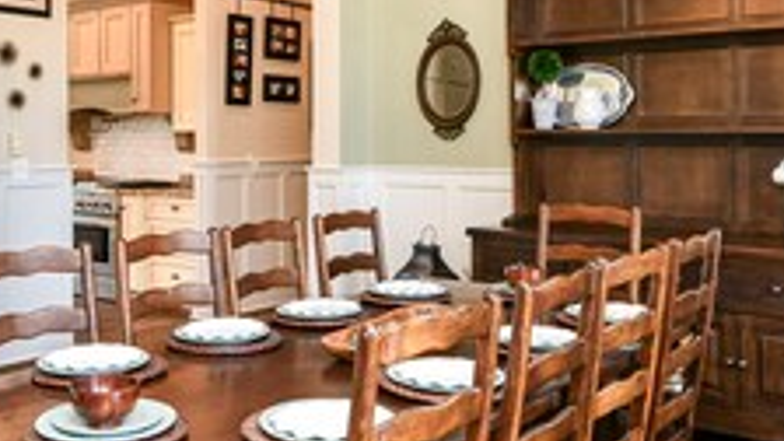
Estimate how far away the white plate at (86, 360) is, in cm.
221.3
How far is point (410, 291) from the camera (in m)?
2.97
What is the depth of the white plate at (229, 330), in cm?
251.2
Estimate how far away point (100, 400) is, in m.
1.75
